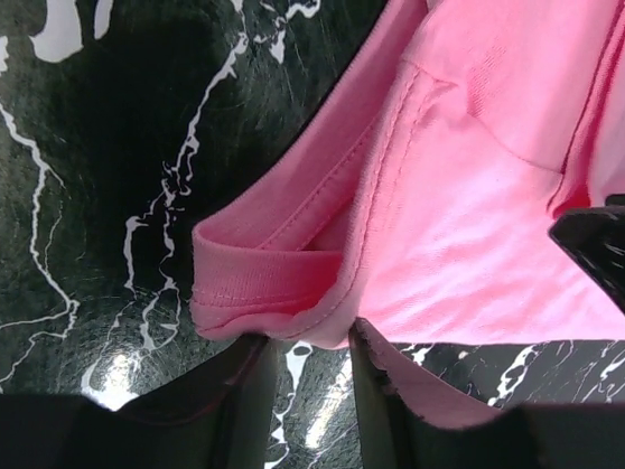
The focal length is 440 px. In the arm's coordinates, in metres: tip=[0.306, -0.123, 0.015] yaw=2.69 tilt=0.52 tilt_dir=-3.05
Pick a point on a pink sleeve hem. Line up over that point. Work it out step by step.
Pink sleeve hem: at (259, 296)
Going straight down, the gripper lands at: (310, 329)
Offset right in the image ~ -0.019 m
Offset up in the image ~ 0.022 m
Image right, in the arm's axes = (cos(yaw), sin(yaw)) = (cos(2.69), sin(2.69)) = (-0.900, 0.436)
Image up, in the arm's axes = (-sin(yaw), cos(yaw)) = (-0.436, -0.900)
Move = offset right * image right + offset up * image up = -0.019 * (-0.900, 0.436) + 0.022 * (-0.436, -0.900) = (0.008, -0.028) m
New position = tip + move = (0.306, -0.123) + (0.008, -0.028) = (0.314, -0.151) m
Distance to move = sqrt(0.008**2 + (-0.028)**2) = 0.029 m
Already lined up (within 0.02 m)? 0.029 >= 0.02, so no
